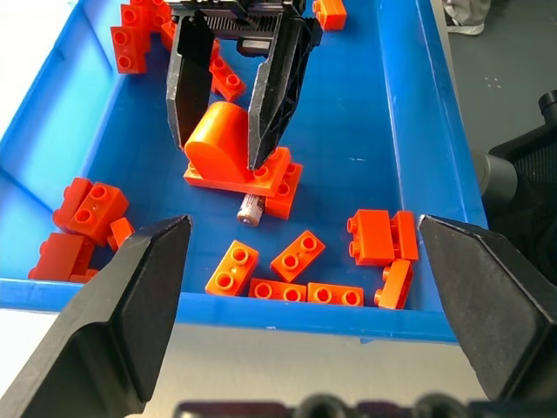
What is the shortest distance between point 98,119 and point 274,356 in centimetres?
18.5

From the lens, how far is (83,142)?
209 mm

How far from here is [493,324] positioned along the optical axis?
6.9 centimetres

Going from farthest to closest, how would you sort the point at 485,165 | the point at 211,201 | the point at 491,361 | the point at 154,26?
1. the point at 485,165
2. the point at 154,26
3. the point at 211,201
4. the point at 491,361

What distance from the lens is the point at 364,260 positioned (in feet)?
0.613

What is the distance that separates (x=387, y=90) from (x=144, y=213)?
197mm

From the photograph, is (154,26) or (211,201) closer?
(211,201)

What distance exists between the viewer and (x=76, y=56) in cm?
19.6

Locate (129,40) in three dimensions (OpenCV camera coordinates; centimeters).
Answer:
(-10.1, -11.4, 22.7)

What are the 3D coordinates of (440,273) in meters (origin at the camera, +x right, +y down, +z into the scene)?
(0.043, 0.017, 0.091)

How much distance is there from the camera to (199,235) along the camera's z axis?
0.647ft

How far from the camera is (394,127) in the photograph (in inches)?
9.55

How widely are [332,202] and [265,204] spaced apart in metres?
0.044

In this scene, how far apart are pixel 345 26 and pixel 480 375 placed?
0.960 feet

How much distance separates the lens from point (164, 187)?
0.692ft

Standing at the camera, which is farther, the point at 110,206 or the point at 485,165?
the point at 485,165

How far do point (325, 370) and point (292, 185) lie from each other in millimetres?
101

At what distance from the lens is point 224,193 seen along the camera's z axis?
0.211 meters

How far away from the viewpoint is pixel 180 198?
20.8 centimetres

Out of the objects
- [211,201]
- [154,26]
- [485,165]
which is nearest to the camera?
[211,201]

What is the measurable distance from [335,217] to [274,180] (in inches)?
1.93

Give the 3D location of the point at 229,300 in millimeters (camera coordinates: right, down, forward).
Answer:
(-19, 34, 127)

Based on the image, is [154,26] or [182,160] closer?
[182,160]
